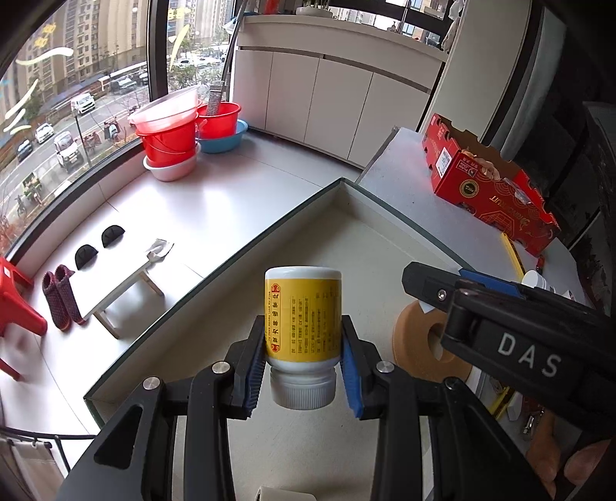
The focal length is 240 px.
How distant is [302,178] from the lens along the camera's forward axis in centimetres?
119.0

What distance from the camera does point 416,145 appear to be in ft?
1.46

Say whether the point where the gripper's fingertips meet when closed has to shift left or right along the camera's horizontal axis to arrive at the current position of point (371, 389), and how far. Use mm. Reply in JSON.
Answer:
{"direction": "right", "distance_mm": 24}

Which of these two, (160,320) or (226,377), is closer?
(226,377)

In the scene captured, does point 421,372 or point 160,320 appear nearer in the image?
point 160,320

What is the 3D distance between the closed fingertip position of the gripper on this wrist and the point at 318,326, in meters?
0.04

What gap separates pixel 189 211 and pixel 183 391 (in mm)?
1032

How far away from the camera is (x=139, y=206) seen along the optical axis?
92.7cm

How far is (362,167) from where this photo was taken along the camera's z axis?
4.042 ft

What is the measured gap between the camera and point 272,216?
1.00 m

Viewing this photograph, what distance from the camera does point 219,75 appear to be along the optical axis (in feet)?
3.25

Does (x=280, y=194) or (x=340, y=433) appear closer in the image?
(x=340, y=433)

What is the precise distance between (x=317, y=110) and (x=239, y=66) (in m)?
0.61

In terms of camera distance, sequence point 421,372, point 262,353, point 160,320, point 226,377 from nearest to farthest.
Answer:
1. point 226,377
2. point 262,353
3. point 160,320
4. point 421,372

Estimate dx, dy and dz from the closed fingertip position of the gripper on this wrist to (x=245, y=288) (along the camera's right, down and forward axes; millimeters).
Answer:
(-43, -16, 46)

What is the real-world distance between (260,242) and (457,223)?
29.4 centimetres

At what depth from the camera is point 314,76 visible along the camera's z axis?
0.95 meters

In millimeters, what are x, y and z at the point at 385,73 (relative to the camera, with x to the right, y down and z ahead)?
(387, -884, 787)

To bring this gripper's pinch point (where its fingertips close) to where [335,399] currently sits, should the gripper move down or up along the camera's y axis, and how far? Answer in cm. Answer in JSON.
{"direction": "down", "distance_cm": 5.6}

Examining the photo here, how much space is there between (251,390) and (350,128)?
130.1cm

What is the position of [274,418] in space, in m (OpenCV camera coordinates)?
(-0.018, 0.098, 0.126)

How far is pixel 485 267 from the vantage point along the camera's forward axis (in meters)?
0.25

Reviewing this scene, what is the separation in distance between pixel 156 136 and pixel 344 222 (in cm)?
107.1

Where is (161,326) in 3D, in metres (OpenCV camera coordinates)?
(-0.084, 0.038, 0.120)

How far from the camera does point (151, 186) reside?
1.02m

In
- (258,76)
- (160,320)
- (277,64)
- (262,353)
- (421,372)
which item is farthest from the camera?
(258,76)

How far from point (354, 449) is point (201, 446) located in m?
0.12
